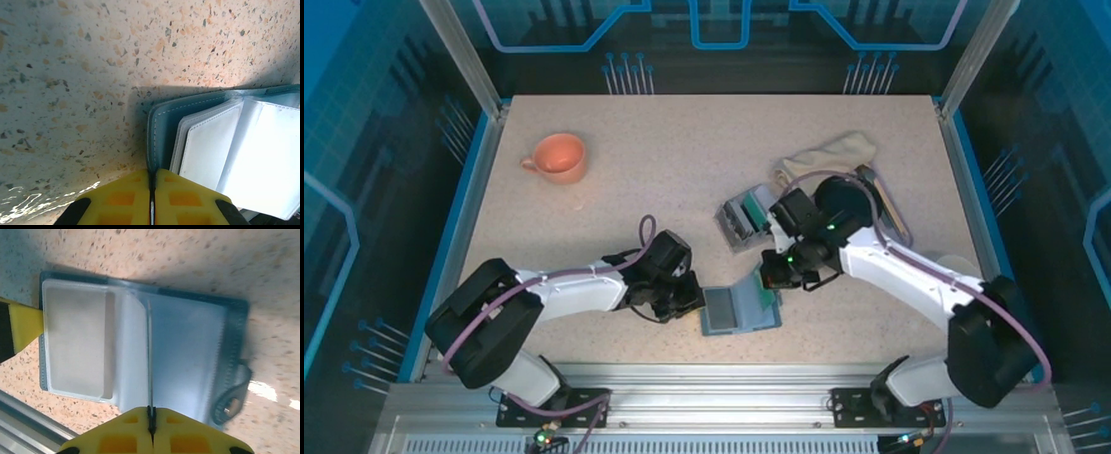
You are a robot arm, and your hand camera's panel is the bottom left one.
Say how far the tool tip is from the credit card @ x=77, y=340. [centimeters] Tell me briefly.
Approximately 11.6 cm.
